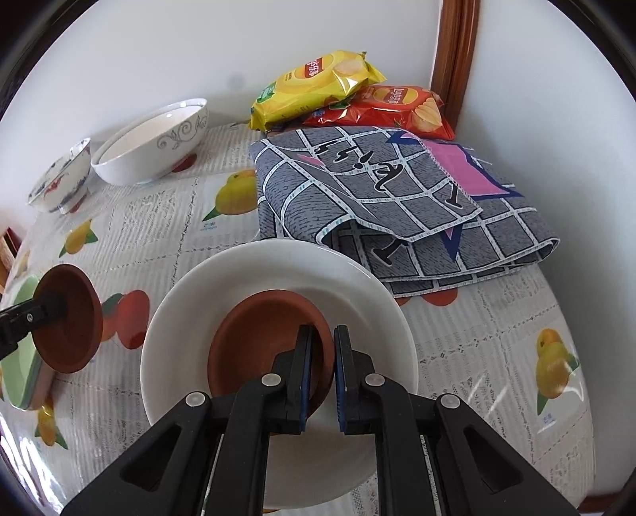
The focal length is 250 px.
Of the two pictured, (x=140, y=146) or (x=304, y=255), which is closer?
(x=304, y=255)

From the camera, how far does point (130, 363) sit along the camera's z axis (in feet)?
0.440

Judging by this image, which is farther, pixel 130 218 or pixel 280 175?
pixel 130 218

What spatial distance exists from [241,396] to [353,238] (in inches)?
5.02

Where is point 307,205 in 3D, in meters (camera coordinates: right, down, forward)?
(-0.008, -0.035, 0.127)

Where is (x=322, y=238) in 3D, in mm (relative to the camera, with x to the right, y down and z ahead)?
(0, -15, 112)

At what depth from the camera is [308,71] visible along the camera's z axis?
0.251 m

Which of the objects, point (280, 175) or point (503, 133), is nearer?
point (280, 175)

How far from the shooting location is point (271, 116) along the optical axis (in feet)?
0.892

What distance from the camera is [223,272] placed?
0.117 m

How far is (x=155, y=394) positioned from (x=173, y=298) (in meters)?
0.048

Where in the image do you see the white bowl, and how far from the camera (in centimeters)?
(239, 278), 12.0 centimeters

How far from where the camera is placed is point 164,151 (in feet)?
0.718

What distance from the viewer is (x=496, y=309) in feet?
0.534

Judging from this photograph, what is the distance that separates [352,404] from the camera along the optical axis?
0.069m

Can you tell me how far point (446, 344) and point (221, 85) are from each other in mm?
486

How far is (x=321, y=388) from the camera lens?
3.76 inches

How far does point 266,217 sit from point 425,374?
15.8cm
